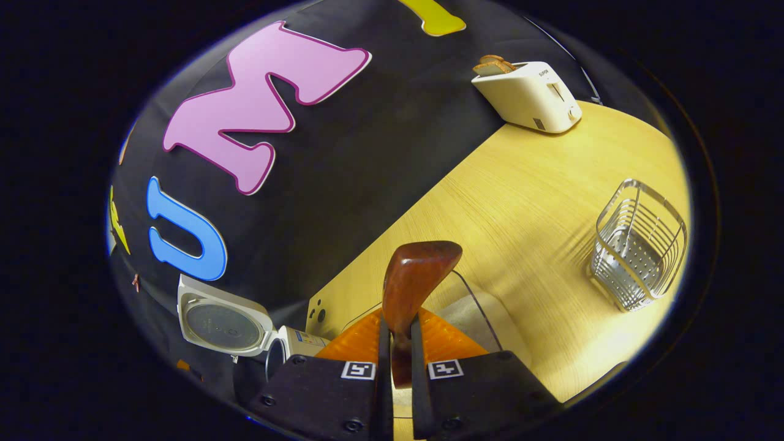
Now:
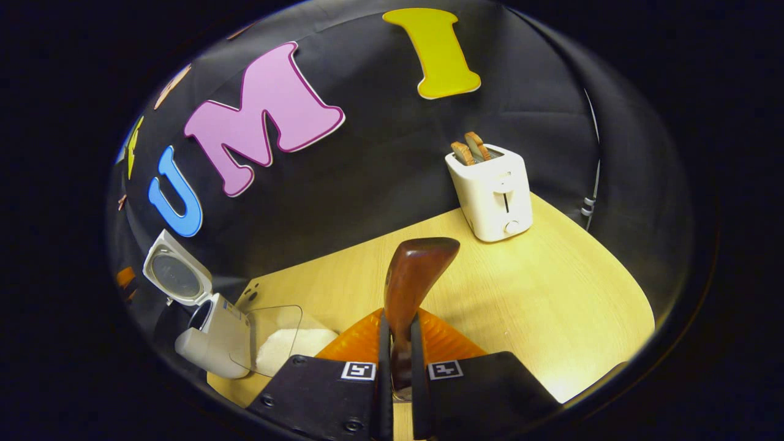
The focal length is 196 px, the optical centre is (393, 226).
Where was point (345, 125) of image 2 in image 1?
[372, 63]
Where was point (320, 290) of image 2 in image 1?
hidden
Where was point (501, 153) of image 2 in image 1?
[523, 64]
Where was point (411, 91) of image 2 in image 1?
[419, 31]
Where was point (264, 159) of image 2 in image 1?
[284, 124]
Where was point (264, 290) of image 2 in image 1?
[332, 303]
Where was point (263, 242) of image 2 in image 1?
[310, 241]
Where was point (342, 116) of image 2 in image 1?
[367, 54]
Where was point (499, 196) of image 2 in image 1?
[551, 87]
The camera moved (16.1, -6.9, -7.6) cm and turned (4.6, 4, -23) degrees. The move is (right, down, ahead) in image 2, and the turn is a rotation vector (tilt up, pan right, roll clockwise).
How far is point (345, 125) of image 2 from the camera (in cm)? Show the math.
In image 1: (372, 63)
Lens distortion: too large to triangulate
Estimated depth ≈ 32.5 cm
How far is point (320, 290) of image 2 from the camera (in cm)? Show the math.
In image 1: hidden, so can't triangulate
Estimated depth ≈ 43.5 cm
